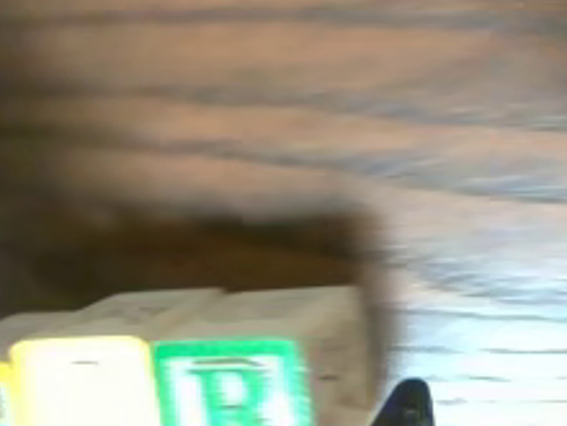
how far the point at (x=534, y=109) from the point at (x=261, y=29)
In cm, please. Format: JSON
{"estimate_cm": 5.8}
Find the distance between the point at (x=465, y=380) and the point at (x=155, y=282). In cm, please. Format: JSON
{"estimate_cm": 7.2}
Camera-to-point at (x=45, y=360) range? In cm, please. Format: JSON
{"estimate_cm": 17.3}
